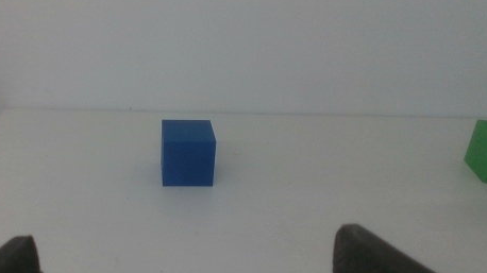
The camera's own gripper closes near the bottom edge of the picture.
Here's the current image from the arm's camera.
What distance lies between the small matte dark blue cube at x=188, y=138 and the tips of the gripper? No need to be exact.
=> Measured at the fingertips, my distance to the small matte dark blue cube at x=188, y=138 is 35 centimetres.
